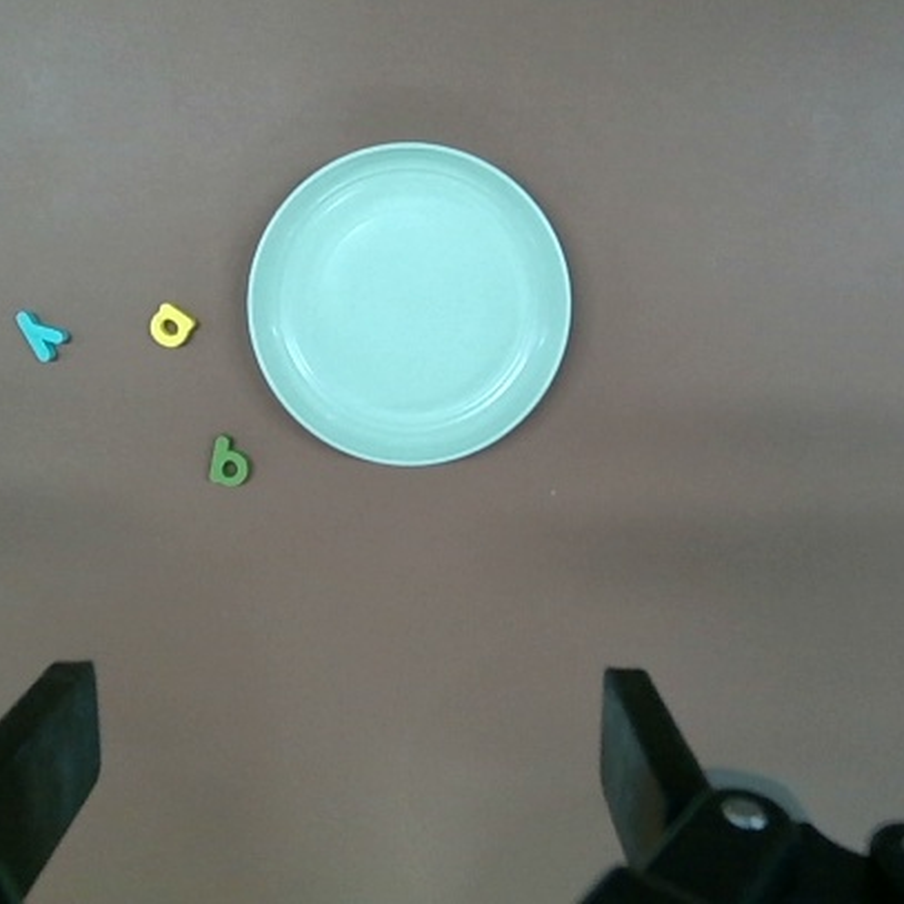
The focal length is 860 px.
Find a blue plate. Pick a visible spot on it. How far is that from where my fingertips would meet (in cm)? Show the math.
Where the fingertips would meet: at (357, 687), depth: about 16.4 cm
Blue plate: at (412, 287), depth: about 54.5 cm
Ahead = object depth - fingertip depth = 54.5 - 16.4 = 38.1 cm
Right of the fingertips: about 0.9 cm
Down from the fingertips: about -11.5 cm
Total distance = sqrt(ahead^2 + right^2 + down^2) = sqrt(38.1^2 + 0.9^2 + (-11.5)^2) = 39.8 cm
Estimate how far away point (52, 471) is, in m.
0.581
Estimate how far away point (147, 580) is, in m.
0.593
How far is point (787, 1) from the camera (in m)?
0.516
